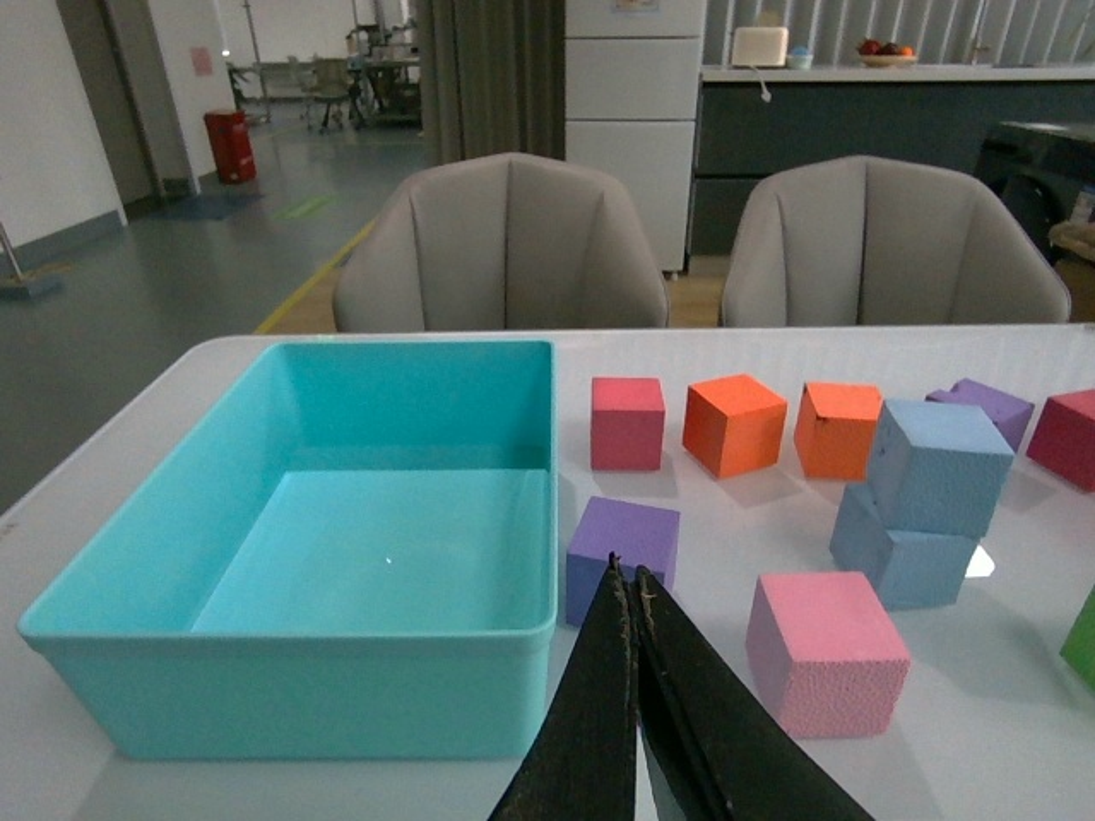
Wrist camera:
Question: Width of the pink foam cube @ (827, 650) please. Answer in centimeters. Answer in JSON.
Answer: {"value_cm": 8.8}

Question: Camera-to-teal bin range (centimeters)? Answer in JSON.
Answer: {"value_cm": 46.1}

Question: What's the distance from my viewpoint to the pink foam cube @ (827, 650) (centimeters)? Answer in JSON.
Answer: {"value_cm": 33.1}

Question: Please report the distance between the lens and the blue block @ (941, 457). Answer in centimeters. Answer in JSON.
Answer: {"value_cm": 38.3}

